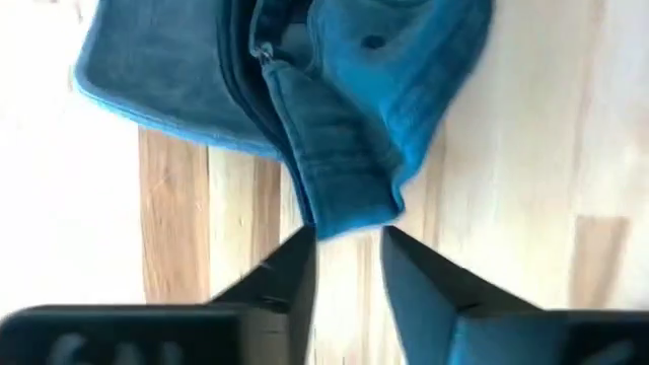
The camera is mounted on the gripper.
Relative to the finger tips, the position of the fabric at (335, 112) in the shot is higher.
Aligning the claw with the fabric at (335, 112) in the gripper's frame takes 1 centimeter left and 4 centimeters up.
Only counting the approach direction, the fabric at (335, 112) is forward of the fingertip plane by 5 centimeters.
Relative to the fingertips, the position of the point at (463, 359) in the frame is lower.
